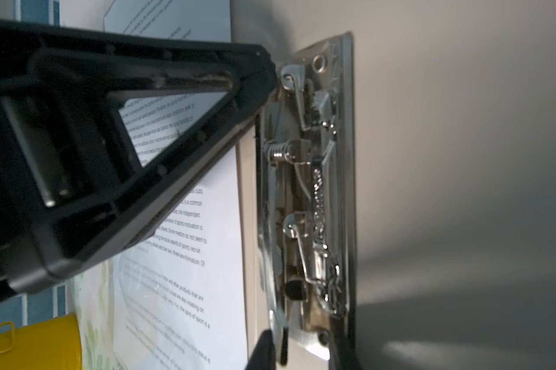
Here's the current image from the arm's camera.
camera view, up or down, to get the fingers pointed at the metal clip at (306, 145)
Answer in a sentence.
Answer: To be aimed dead at the metal clip, I should move in my camera view up.
How far across, left or right, is the paper at (179, 277) from the jaws? Round it. Answer in a sentence.
Answer: I need to move sideways to line up with the paper at (179, 277), and the move is 3 in left.
Would the gripper still be short of the metal clip after advancing 0.82 in in the direction it points?
Answer: yep
how far ahead of the gripper tips is the paper at (179, 277) along its axis
Round it. Answer in a sentence.
Answer: Depth-wise, along the approach, the paper at (179, 277) lies in front of the fingers by 3 in.
